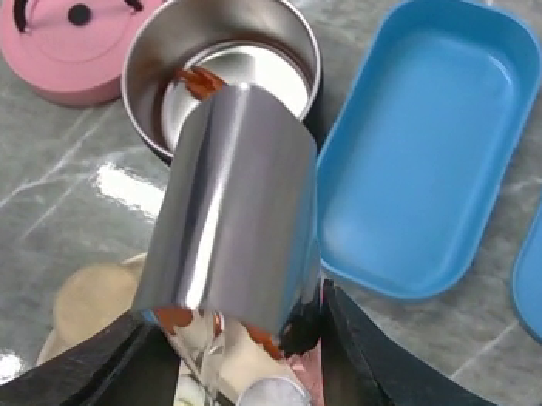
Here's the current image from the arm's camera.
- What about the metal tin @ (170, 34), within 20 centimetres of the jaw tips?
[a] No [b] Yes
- [a]
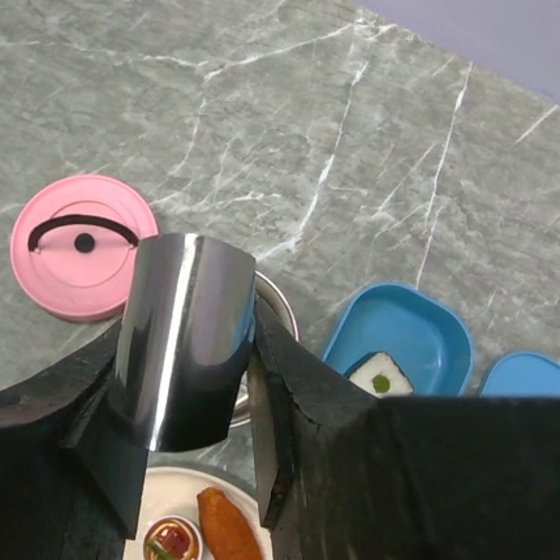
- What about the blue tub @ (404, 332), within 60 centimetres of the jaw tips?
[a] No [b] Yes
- [b]
